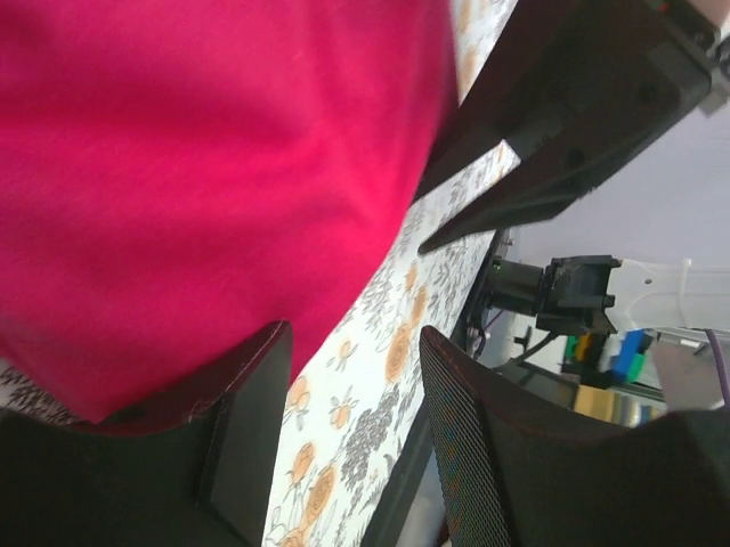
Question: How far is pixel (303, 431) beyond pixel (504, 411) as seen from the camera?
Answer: about 5.2 inches

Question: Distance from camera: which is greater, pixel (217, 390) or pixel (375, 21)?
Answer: pixel (375, 21)

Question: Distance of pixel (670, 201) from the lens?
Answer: about 26.6 inches

